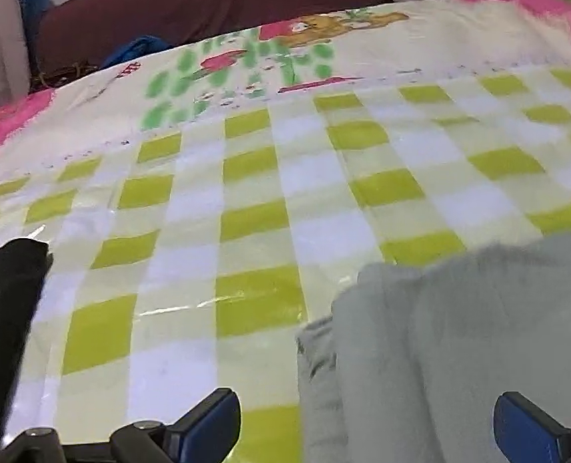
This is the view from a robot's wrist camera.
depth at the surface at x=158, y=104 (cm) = 77.5
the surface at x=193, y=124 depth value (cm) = 63.8
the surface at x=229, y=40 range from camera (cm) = 111.6
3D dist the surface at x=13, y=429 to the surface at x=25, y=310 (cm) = 10.1
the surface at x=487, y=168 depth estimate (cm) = 39.8
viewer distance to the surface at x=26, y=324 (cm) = 32.9
